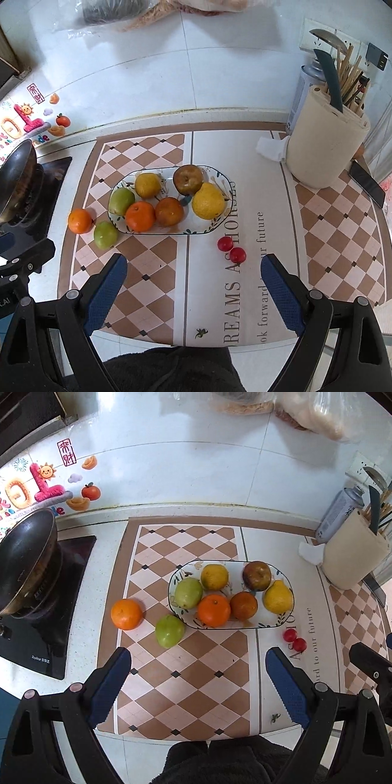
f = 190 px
distance between the green fruit @ 105,234 and the cream utensil holder @ 326,148: 47.4 cm
sensor-to-cream utensil holder @ 326,148 distance: 28.6 cm
point 261,74 / point 89,272 distance: 63.2 cm
point 261,74 range from camera: 37.5 cm
3D distance between point 80,105 and the patterned oval plate @ 218,177: 46.7 cm
3D distance between point 149,62 and point 303,99: 37.5 cm
measured depth of the green fruit @ 105,234: 34.6 cm
